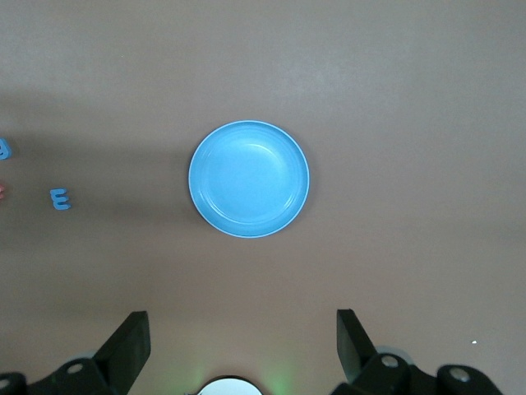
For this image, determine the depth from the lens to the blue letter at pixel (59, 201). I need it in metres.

Along the camera's viewing axis, the blue letter at pixel (59, 201) is 0.540 m out.

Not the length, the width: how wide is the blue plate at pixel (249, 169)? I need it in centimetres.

The blue plate at pixel (249, 169) is roughly 19.5 cm across.

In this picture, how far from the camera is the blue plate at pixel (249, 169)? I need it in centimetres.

The depth of the blue plate at pixel (249, 169) is 53.4 cm.

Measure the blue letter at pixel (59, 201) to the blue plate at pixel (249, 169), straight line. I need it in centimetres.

The direct distance between the blue letter at pixel (59, 201) and the blue plate at pixel (249, 169) works out to 33.0 cm.

